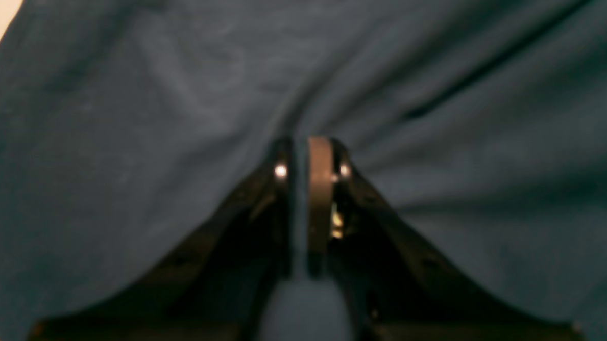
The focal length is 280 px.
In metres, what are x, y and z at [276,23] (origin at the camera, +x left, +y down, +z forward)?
(0.013, -0.072, 0.137)

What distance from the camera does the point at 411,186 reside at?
12.2cm

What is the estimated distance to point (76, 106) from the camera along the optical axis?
148mm

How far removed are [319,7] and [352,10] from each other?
16 millimetres

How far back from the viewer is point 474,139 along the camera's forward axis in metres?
0.121

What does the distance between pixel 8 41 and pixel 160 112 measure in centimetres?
9.2

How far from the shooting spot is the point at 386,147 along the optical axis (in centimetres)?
12.5

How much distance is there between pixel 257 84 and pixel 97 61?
0.088 m

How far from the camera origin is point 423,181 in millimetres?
122

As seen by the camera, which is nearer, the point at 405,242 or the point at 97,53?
the point at 405,242

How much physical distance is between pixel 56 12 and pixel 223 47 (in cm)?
9.0

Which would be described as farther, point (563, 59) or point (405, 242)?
point (563, 59)

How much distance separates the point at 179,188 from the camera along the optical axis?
0.130 meters

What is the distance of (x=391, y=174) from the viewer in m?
0.124

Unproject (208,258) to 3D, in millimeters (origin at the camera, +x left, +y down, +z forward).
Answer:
(22, 20, 63)

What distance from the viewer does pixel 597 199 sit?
0.119 metres

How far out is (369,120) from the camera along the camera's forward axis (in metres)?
0.127

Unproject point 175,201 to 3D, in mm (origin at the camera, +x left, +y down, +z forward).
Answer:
(59, 14, 129)

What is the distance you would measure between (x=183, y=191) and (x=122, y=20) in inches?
3.73

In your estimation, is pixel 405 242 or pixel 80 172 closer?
pixel 405 242

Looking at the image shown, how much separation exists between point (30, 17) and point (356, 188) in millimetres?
194
